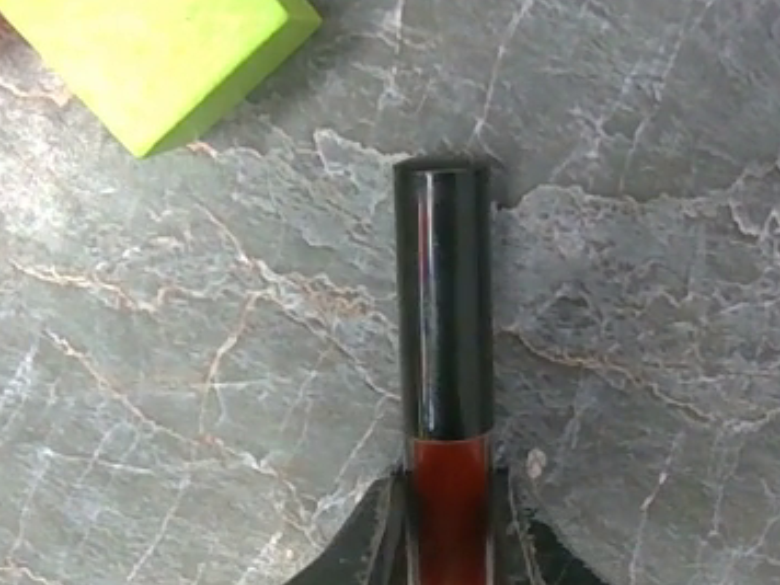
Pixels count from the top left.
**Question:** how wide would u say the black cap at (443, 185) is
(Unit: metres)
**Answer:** Roughly 0.013 m

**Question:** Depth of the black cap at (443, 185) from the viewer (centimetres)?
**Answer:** Roughly 12.6 cm

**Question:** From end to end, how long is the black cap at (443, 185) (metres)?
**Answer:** Roughly 0.039 m

